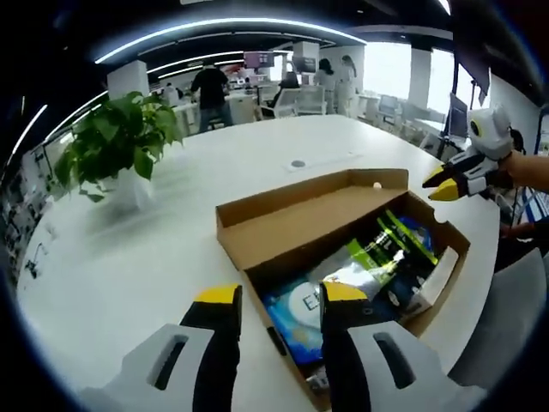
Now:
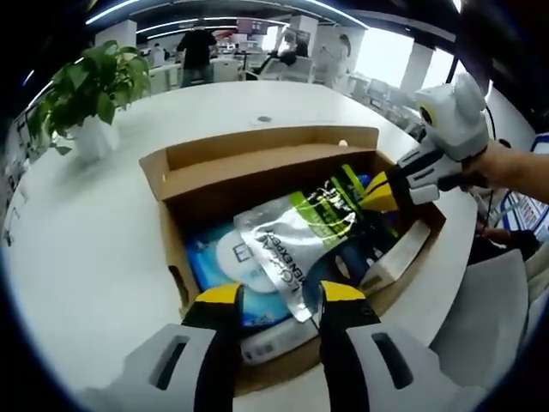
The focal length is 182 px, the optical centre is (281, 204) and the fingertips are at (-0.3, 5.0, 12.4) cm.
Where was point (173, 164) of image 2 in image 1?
[227, 220]
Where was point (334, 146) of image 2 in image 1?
[370, 189]
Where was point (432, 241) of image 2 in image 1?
[461, 264]
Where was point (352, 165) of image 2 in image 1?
[392, 209]
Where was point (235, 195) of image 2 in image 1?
[304, 255]
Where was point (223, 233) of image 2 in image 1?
[293, 287]
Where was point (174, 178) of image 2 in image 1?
[237, 238]
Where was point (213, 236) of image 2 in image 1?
[284, 290]
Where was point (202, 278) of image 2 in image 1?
[280, 327]
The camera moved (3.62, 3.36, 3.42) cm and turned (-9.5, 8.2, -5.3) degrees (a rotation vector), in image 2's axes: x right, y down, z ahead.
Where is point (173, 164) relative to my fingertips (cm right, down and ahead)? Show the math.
In image 1: (227, 220)
Lens distortion: too large to triangulate
Depth ~ 24.7 cm
Right of the camera ~ -17.1 cm
Down from the camera ~ -6.4 cm
From the fingertips = (right, down, depth) - fingertips = (-17.1, -6.4, 24.7) - (-0.3, 5.0, 12.4) = (-16.8, -11.4, 12.3) cm
Between the fingers? no
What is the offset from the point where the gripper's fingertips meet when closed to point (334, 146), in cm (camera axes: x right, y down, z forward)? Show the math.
In image 1: (370, 189)
Lens distortion: too large to triangulate
Depth ~ 30.4 cm
Right of the camera ~ 9.6 cm
Down from the camera ~ -10.4 cm
From the fingertips = (right, down, depth) - fingertips = (9.6, -10.4, 30.4) - (-0.3, 5.0, 12.4) = (9.9, -15.4, 18.0) cm
Between the fingers? no
